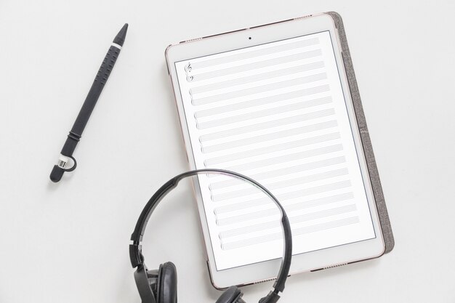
### At what distance from the camera does the pen grip near (95, 90) appear? Reply in plain English.
The depth is 753 mm.

### At what distance from the camera does the headphone headband near (171, 184) appear? Reply in plain English.
The depth is 690 mm.

### At what distance from the camera does the gray tablet back cover near (365, 136) appear? Reply in plain English.
The depth is 767 mm.

### At what distance from the camera does the tablet near (275, 147) appear? Reply in plain English.
The depth is 753 mm.

